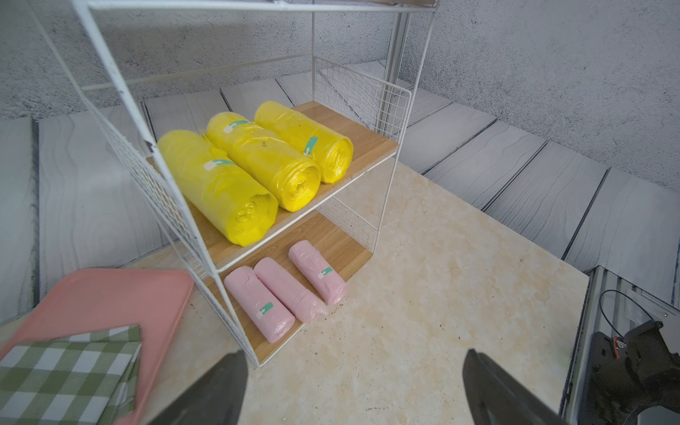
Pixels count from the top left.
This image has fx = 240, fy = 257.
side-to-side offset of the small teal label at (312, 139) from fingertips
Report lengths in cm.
Something like 3.9cm to the left.

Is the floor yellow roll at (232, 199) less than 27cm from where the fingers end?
yep

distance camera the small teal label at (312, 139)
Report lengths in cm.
That's 26.1cm.

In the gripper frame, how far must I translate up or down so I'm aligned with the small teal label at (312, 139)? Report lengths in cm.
4.9cm up in the tool frame.

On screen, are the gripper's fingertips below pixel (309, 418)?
Nope.

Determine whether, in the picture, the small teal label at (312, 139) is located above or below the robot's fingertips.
In the picture, the small teal label at (312, 139) is above the robot's fingertips.

